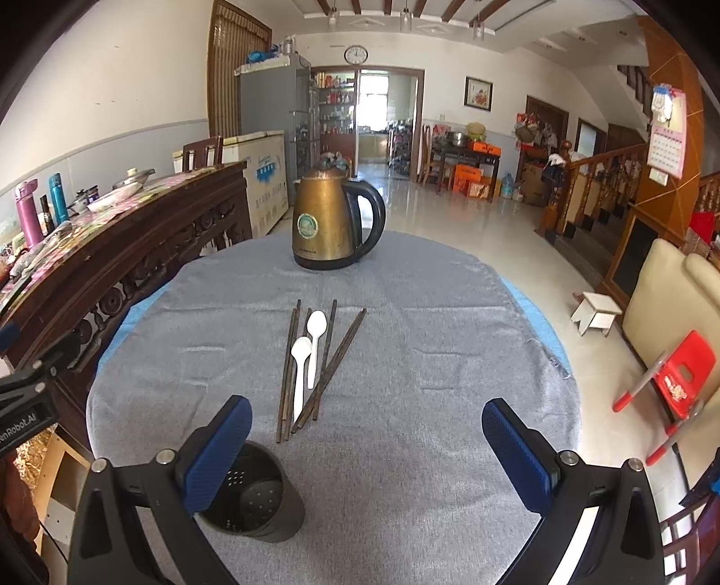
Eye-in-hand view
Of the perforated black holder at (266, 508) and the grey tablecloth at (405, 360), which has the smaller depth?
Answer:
The perforated black holder is closer.
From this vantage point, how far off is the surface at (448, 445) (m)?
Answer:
The surface at (448, 445) sits about 0.293 meters away.
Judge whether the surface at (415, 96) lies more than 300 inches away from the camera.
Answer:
No
